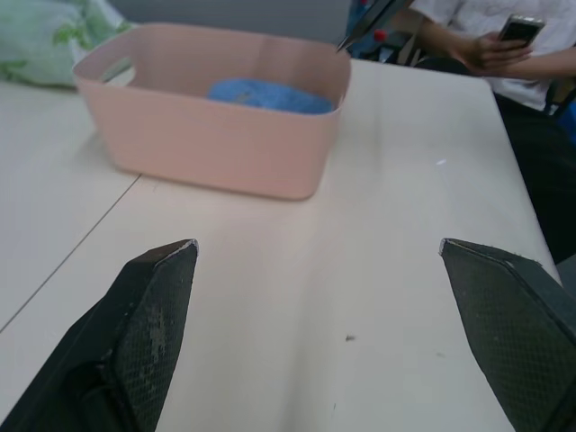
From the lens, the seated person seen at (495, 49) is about 84.7 centimetres away.
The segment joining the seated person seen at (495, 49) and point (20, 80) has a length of 96.2 centimetres.
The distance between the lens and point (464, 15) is 90.9 centimetres.
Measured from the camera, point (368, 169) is 38.3 centimetres away.
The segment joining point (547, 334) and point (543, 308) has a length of 0.4 centimetres.
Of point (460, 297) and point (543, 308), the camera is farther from point (460, 297).
